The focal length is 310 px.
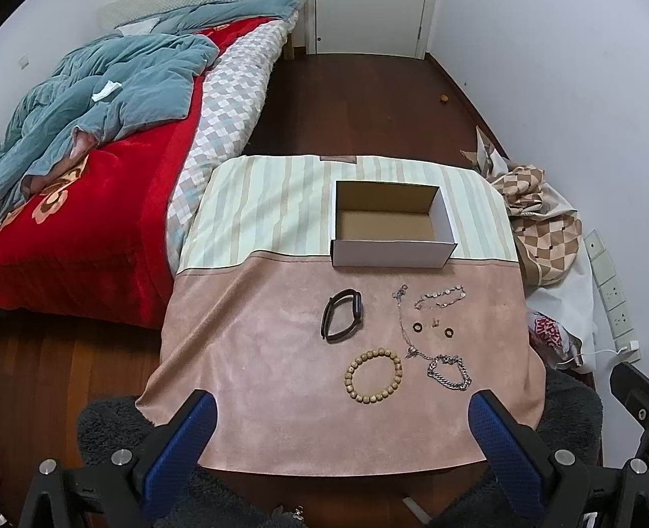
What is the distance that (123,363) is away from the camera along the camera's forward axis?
0.827 m

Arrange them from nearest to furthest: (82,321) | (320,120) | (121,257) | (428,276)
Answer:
(428,276), (121,257), (82,321), (320,120)

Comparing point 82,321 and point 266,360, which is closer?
point 266,360

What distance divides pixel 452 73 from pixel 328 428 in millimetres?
2223

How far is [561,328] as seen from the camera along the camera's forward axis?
0.665 meters

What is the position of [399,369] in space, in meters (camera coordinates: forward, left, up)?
(0.388, -0.101, -0.141)

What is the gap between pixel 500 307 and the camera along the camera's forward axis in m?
0.440

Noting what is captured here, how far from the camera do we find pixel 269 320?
433 mm

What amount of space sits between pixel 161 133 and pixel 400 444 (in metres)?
0.796

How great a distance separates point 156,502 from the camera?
0.185 feet

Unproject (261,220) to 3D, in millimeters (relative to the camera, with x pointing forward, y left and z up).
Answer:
(523, 109, 76)

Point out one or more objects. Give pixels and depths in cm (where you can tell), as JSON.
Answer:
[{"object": "chain bracelet", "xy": [448, 372]}, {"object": "black band", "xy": [342, 307]}, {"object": "bead bracelet", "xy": [372, 375]}, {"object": "cloth", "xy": [258, 363], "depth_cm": 40.0}, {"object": "box", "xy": [391, 258], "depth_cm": 45.6}]

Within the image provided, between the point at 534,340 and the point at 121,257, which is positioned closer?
the point at 121,257

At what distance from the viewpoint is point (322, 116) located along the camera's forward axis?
149.6 cm

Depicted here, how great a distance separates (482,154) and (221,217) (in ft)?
3.103

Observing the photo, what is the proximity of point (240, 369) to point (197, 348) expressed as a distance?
0.241ft

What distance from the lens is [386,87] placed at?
1707 millimetres

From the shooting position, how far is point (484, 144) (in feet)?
3.257
